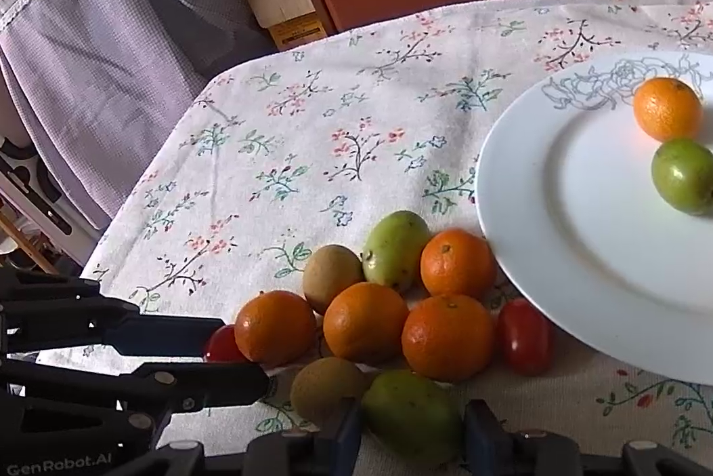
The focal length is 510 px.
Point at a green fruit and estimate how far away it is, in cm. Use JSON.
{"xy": [409, 413], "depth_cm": 15.3}
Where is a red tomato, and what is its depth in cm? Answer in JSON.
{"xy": [523, 327], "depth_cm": 16.6}
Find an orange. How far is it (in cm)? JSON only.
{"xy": [447, 343], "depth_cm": 16.5}
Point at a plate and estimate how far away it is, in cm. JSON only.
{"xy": [639, 279], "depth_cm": 17.5}
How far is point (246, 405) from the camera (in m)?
0.189
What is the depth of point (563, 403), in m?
0.162
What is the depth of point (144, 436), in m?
0.127
